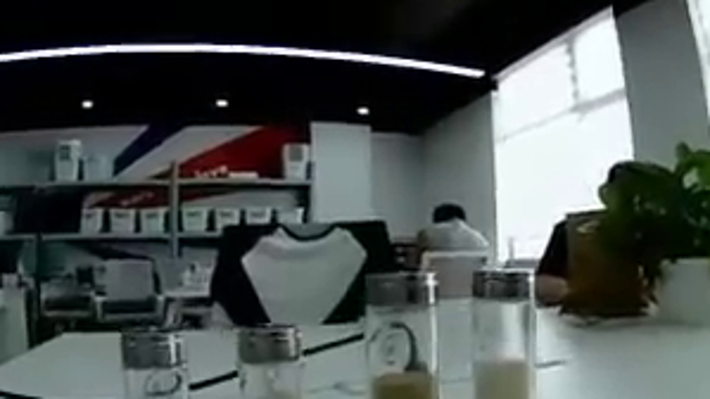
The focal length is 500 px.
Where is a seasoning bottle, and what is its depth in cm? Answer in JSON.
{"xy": [402, 300], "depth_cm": 35.0}
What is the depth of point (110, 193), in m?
4.516
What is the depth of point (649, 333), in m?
0.798
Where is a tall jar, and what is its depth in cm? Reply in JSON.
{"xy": [155, 366], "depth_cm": 28.3}
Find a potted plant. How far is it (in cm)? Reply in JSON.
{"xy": [682, 219], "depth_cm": 86.2}
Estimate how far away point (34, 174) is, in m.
4.164
